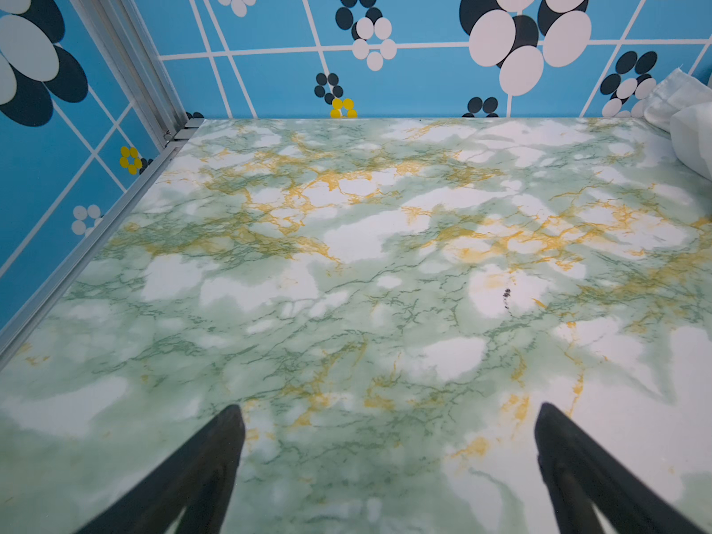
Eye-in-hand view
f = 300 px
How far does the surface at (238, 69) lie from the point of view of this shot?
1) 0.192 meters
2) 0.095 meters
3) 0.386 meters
3)
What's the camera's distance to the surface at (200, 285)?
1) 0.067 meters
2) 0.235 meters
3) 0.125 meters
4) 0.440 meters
2)
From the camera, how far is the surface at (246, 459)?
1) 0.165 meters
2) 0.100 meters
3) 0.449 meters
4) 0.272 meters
1)
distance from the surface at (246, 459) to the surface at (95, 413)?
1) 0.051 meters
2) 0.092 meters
2)
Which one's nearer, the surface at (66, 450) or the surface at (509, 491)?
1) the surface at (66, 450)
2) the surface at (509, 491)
2)
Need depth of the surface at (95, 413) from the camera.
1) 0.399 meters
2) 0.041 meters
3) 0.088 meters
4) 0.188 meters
4)
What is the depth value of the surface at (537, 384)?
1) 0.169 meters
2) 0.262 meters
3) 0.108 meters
1)
